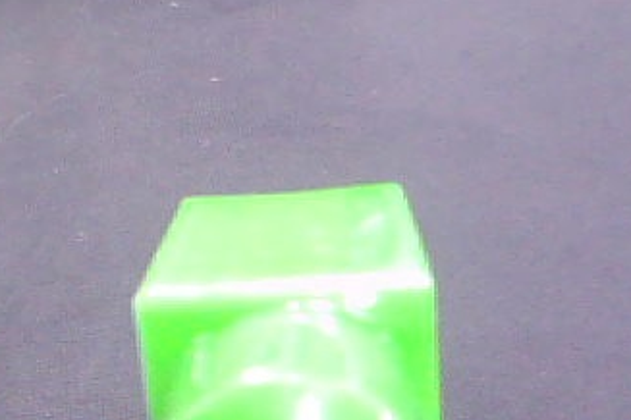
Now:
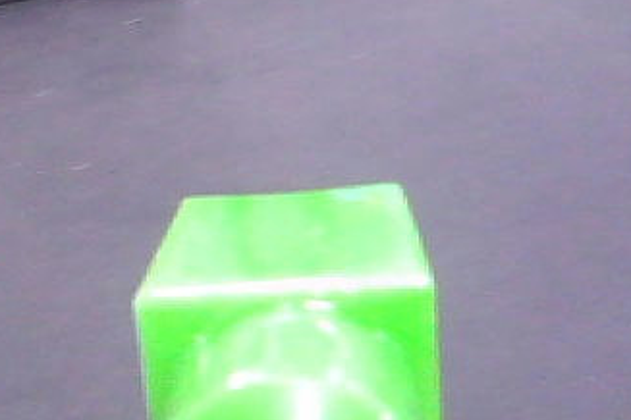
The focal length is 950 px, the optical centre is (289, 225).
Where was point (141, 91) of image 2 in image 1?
[272, 8]
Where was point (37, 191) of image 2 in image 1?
[171, 100]
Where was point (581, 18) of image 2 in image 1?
out of view
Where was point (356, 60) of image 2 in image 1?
out of view
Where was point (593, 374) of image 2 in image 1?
out of view
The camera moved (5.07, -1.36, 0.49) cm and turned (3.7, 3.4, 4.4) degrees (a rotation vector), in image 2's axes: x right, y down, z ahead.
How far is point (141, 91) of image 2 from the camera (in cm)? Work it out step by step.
Same point in image 1: (272, 8)
Lens distortion: small
Without the rotation = (272, 8) rotated by (-3.7, -3.4, -4.4) degrees = (202, 75)
Shift in x = 202 - 141 = 61 px
Pixels from centre = 202 - 289 = -87 px
Depth = (focal length * move right - pixels from centre * move ahead) / shift = (950 * 5.07 - (-87) * 0.49) / 61 = (4816.5 - (-42.63)) / 61 = 4859.13 / 61 = 79.7 cm
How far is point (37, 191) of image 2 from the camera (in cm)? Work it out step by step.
Same point in image 1: (171, 100)
Lens distortion: small
Without the rotation = (171, 100) rotated by (-3.7, -3.4, -4.4) degrees = (107, 173)
Shift in x = 107 - 37 = 70 px
Pixels from centre = 107 - 289 = -182 px
Depth = (focal length * move right - pixels from centre * move ahead) / shift = (950 * 5.07 - (-182) * 0.49) / 70 = (4816.5 - (-89.18)) / 70 = 4905.68 / 70 = 70.1 cm
